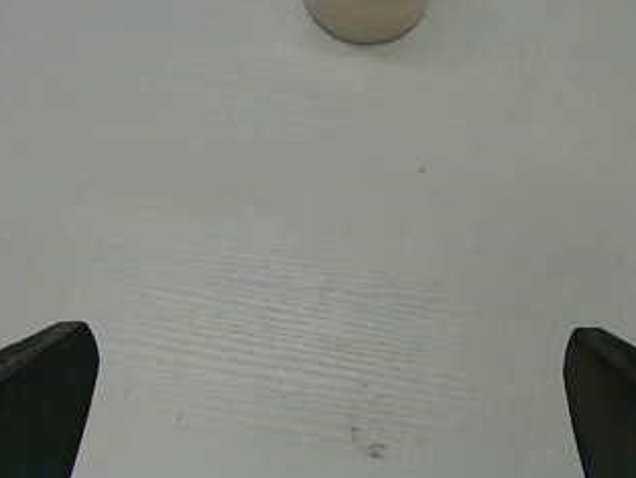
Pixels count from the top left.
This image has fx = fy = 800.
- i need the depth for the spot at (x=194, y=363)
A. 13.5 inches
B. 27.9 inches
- A
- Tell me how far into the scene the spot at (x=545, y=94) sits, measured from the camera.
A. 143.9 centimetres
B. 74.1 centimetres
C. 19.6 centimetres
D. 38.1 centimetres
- D
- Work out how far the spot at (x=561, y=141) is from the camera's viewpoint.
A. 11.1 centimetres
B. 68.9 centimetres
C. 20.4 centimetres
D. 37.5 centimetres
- D
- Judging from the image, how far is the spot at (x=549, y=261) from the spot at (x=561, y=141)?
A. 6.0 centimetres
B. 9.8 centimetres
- A
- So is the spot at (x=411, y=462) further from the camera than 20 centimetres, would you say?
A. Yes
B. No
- A
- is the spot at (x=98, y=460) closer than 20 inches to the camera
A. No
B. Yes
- B
